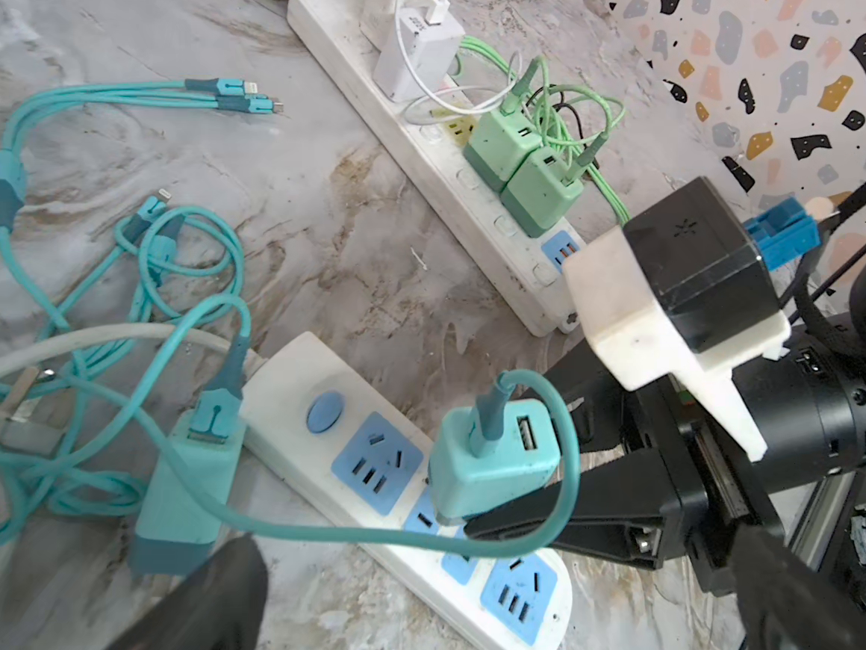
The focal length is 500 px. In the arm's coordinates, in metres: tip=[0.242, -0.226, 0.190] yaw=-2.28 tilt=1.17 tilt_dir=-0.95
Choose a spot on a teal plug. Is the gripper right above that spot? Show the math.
Teal plug: pixel (491, 456)
Going straight down, the gripper lands at: (307, 624)
Gap right in the image ≈ 0.027 m
Gap up in the image ≈ 0.039 m
Image right, in the arm's axes = (cos(yaw), sin(yaw)) = (cos(-2.28), sin(-2.28)) = (-0.651, -0.759)
Image up, in the arm's axes = (-sin(yaw), cos(yaw)) = (0.759, -0.651)
Move = gap right * image right + gap up * image up = 0.027 * (-0.651, -0.759) + 0.039 * (0.759, -0.651) = (0.012, -0.046) m
New position = tip + move = (0.242, -0.226) + (0.012, -0.046) = (0.254, -0.272) m
Length of the move = sqrt(0.012^2 + (-0.046)^2) = 0.048 m
Lined up (within 0.02 m)? 0.048 >= 0.02, so no
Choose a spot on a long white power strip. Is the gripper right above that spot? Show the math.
Long white power strip: pixel (337, 33)
Going straight down, the gripper lands at: (307, 624)
Gap right in the image ≈ -0.061 m, after correcting for the viewing angle (in raw pixels, the point is right of the landing spot)
Gap up in the image ≈ 0.329 m
Image right, in the arm's axes = (cos(yaw), sin(yaw)) = (cos(-2.28), sin(-2.28)) = (-0.651, -0.759)
Image up, in the arm's axes = (-sin(yaw), cos(yaw)) = (0.759, -0.651)
Move = gap right * image right + gap up * image up = -0.061 * (-0.651, -0.759) + 0.329 * (0.759, -0.651) = (0.289, -0.168) m
New position = tip + move = (0.242, -0.226) + (0.289, -0.168) = (0.531, -0.394) m
Length of the move = sqrt(0.289^2 + (-0.168)^2) = 0.334 m
Lined up (within 0.02 m)? 0.334 >= 0.02, so no
